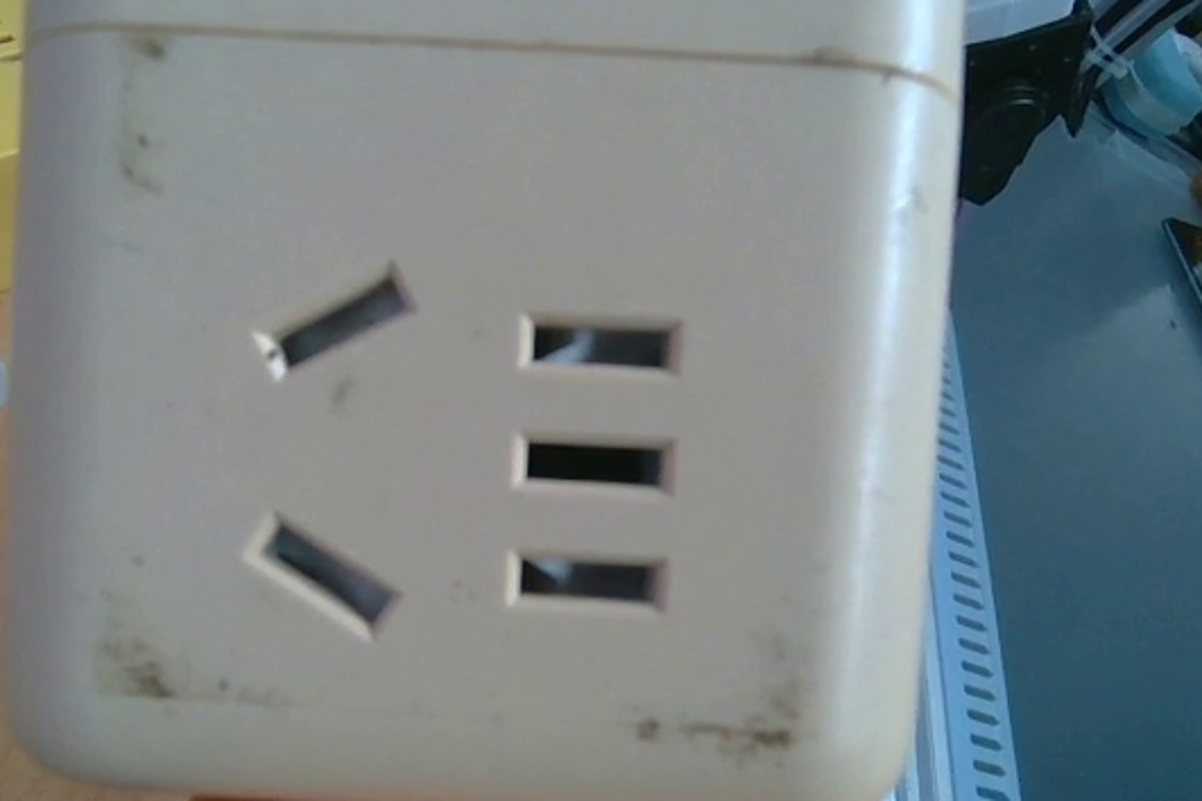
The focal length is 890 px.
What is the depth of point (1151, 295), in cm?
63.9
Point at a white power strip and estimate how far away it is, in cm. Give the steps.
Position in the image: (483, 313)
Edges: (20, 364), (936, 397)
Size in the image = sqrt((936 - 20)^2 + (397 - 364)^2) = 917 px
Real size: about 5.2 cm
Depth = focal length * real size / size in the image = 890 * 5.2 / 917 = 5.0 cm
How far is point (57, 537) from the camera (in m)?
0.049
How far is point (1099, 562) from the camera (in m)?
0.476
